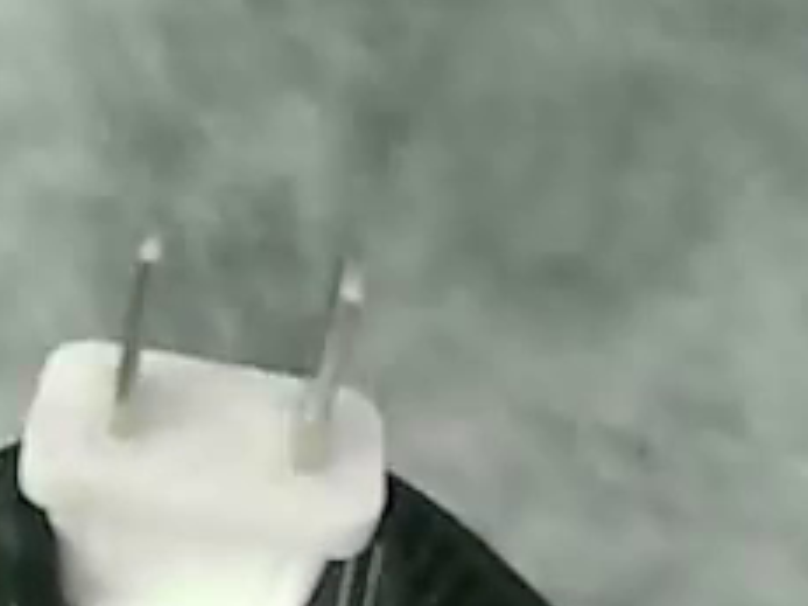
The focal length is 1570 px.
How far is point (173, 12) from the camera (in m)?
0.12
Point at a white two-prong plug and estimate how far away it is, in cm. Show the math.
Pixel: (197, 481)
Edge pixels: (61, 538), (383, 494)
Span in pixels = sqrt((383 - 61)^2 + (538 - 494)^2) = 325 px
Physical span ≈ 2.3 cm
Distance = focal length * physical span / span in pixels = 1570 * 2.3 / 325 = 11.1 cm
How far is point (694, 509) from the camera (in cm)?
14.8
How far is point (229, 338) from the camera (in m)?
0.14
